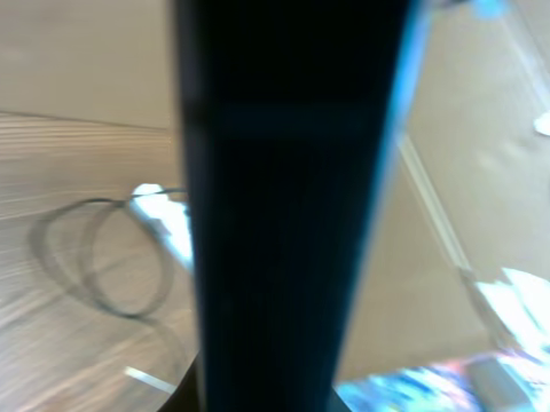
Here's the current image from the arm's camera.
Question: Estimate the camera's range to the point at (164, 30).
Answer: 20.0 in, roughly.

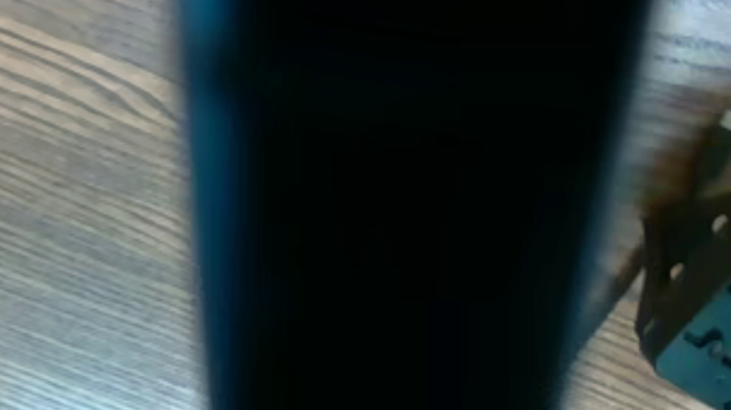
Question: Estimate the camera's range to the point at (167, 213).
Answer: 12.6 in, roughly.

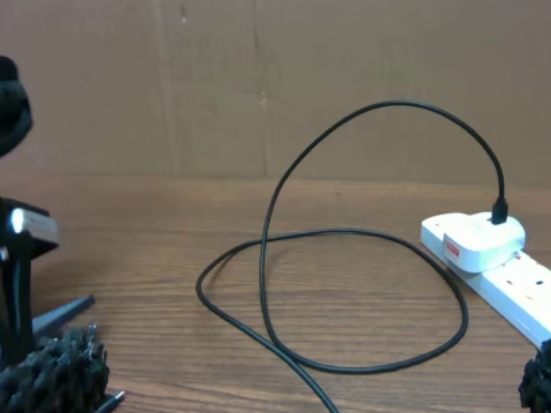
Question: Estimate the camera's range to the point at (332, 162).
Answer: 24.5 in, roughly.

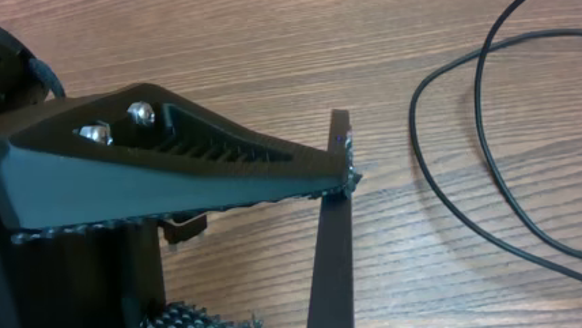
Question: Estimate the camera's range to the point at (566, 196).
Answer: 12.3 in, roughly.

